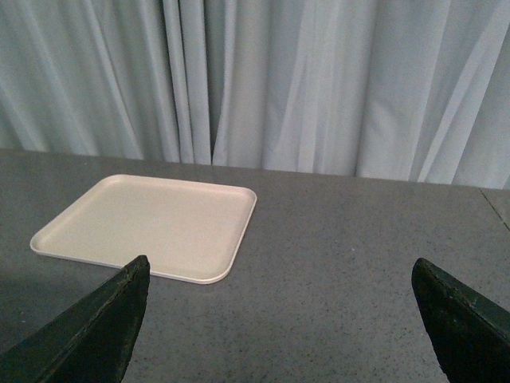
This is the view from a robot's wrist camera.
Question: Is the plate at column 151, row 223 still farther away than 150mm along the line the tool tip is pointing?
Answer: yep

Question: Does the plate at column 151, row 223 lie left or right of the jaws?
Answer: left

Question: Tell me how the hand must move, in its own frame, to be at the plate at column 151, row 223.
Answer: left: 176mm, down: 226mm and forward: 344mm

